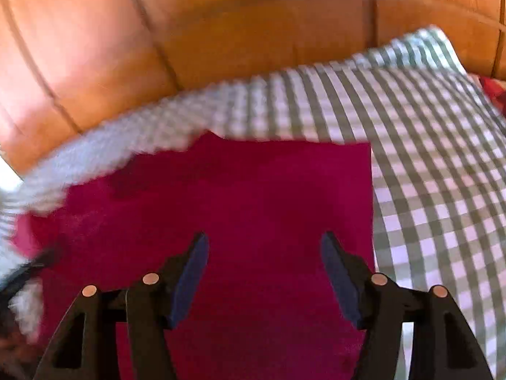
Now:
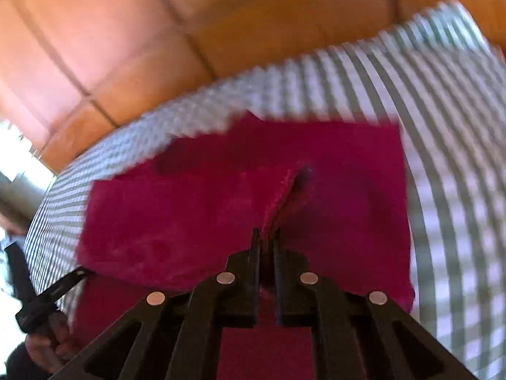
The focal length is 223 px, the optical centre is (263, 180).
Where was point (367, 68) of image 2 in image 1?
[339, 93]
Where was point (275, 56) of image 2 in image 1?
[243, 71]
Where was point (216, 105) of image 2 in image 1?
[178, 120]
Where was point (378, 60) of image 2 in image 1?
[352, 85]
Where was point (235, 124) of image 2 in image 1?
[194, 141]
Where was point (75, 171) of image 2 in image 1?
[36, 177]
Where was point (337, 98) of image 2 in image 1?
[304, 122]
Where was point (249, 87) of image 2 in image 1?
[212, 102]
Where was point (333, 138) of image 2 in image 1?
[297, 165]
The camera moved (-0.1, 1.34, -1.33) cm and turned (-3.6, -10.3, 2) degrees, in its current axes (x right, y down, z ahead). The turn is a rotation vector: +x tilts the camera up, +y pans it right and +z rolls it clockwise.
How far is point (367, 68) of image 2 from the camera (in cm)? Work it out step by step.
Match in image 1: (339, 93)
Lens distortion: too large to triangulate
Depth by eye: about 28.0 cm
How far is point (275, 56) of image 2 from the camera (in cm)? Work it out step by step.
Match in image 1: (243, 71)
Lens distortion: too large to triangulate
Depth by eye: about 38.8 cm
